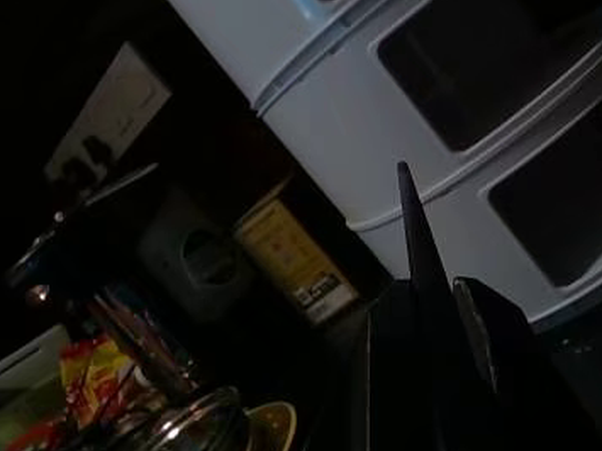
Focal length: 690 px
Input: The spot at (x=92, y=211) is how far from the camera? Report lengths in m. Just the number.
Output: 0.699
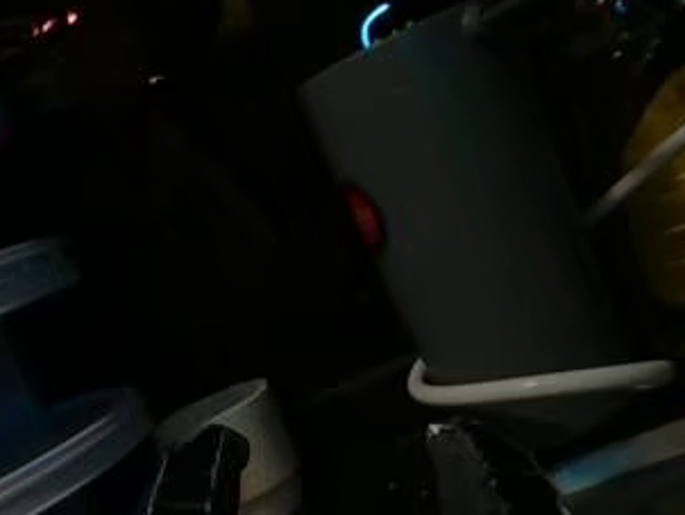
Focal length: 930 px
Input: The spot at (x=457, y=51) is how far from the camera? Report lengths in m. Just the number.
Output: 0.518
